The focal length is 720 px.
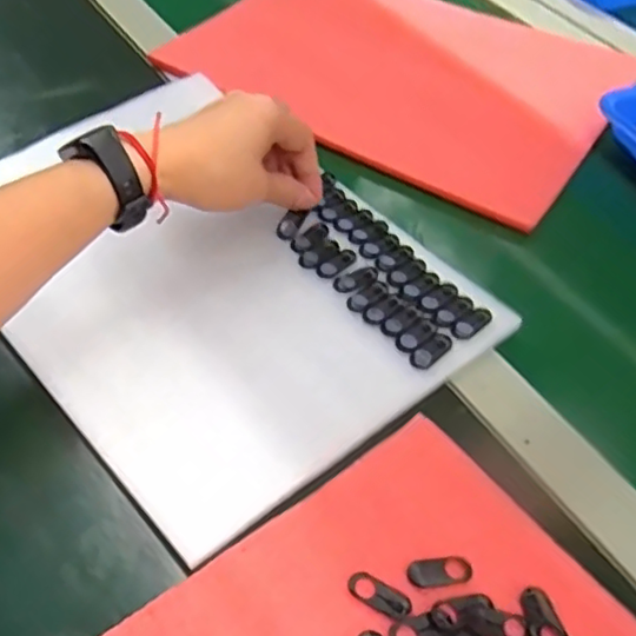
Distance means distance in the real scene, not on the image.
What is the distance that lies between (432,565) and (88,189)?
0.872 ft

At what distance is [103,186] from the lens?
0.390 m

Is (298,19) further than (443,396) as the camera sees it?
Yes

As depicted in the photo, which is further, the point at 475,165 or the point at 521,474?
the point at 475,165

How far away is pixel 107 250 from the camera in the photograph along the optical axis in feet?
1.520

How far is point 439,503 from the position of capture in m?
0.377

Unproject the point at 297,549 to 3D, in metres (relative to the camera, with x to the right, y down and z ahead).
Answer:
(-0.011, 0.119, 0.354)

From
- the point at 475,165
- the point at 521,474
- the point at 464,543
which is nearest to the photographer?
the point at 464,543

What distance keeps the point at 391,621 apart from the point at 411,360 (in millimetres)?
158

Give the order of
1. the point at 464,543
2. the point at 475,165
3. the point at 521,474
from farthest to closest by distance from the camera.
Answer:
the point at 475,165 → the point at 521,474 → the point at 464,543

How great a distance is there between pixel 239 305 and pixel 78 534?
175 millimetres

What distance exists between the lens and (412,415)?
0.418m

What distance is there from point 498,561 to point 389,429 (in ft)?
0.304

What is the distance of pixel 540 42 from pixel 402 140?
0.565 ft

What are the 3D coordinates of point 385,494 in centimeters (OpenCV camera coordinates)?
(3.6, 9.5, 37.9)

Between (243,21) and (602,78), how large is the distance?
1.065 feet

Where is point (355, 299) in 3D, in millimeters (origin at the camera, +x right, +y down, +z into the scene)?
(22, -9, 465)

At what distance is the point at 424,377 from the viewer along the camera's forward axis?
16.92 inches

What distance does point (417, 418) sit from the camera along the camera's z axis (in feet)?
1.355

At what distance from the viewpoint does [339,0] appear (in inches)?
28.35

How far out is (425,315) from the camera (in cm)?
45.9

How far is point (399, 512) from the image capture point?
1.218ft
